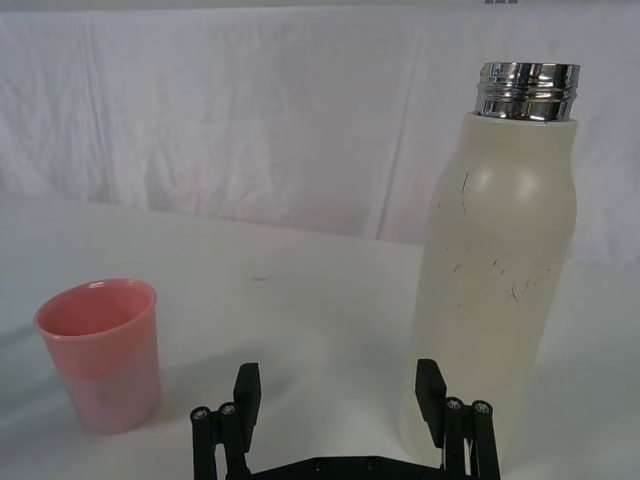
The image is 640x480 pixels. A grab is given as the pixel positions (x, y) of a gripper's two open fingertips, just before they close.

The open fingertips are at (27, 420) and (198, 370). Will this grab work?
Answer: No

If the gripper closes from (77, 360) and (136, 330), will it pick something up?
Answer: No

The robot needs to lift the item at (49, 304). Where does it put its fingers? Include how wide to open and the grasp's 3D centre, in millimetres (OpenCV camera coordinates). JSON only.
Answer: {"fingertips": [[23, 368], [177, 323]], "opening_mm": 90, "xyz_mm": [-140, 63, 254]}

